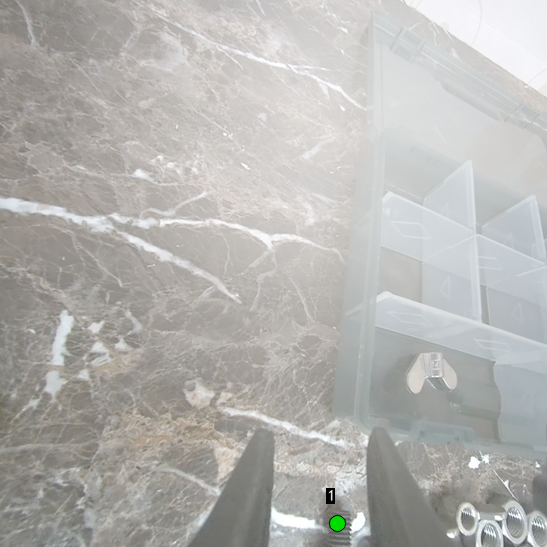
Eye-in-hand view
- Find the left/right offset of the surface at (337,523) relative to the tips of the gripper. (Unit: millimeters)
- right 11 millimetres
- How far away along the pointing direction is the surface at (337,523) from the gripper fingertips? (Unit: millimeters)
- approximately 33 millimetres
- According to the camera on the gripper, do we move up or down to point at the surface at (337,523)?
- down
